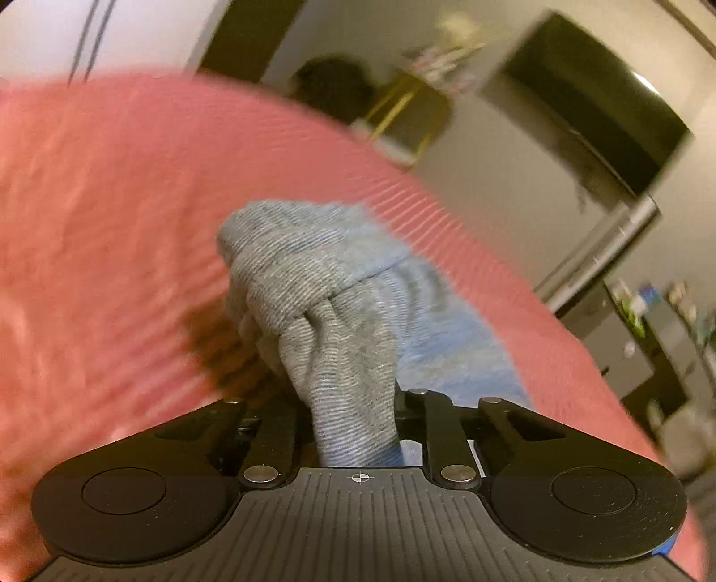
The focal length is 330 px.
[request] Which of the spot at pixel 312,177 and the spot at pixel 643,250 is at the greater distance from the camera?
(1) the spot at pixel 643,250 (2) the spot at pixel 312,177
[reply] 1
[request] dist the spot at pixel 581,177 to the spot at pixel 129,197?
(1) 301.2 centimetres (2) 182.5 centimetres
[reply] 2
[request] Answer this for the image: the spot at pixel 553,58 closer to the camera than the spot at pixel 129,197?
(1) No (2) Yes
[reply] 1
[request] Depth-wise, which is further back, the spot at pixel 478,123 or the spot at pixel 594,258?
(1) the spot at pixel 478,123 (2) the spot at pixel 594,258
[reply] 1
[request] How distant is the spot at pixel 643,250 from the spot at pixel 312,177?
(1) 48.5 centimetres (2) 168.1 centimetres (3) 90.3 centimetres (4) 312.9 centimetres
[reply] 2
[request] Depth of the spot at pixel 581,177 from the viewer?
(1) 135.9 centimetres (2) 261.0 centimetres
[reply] 1
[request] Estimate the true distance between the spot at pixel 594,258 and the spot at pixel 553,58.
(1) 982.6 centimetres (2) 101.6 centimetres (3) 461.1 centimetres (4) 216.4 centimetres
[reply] 2
